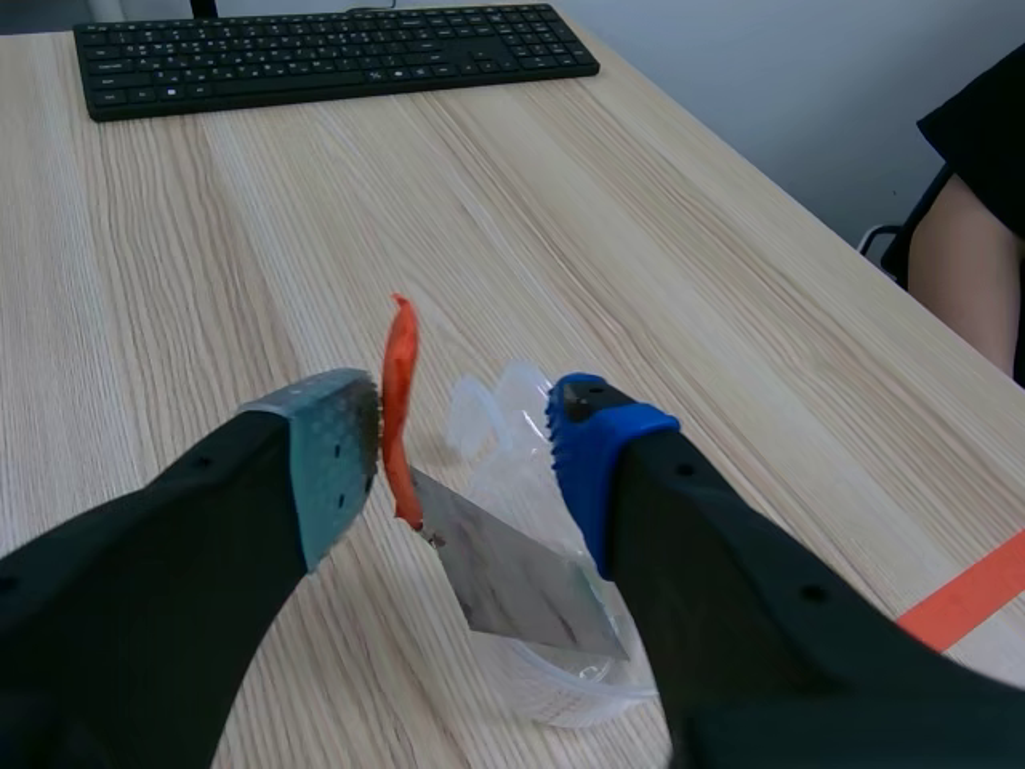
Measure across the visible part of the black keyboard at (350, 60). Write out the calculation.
Actual span ≈ 41.6 cm
Endpoints: (82, 73), (585, 49)
Apparent span = √((585 − 82)² + (73 − 49)²) = 504 px
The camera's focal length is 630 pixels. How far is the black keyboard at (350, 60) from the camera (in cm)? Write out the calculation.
Distance = focal length × actual span / apparent span = 630 × 41.6 / 504 = 52.0 cm
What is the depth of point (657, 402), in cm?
34.7
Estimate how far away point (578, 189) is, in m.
0.467
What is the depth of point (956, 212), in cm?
53.8
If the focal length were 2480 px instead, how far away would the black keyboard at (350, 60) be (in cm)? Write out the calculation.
Distance = focal length × actual span / apparent span = 2480 × 41.6 / 504 = 204.7 cm
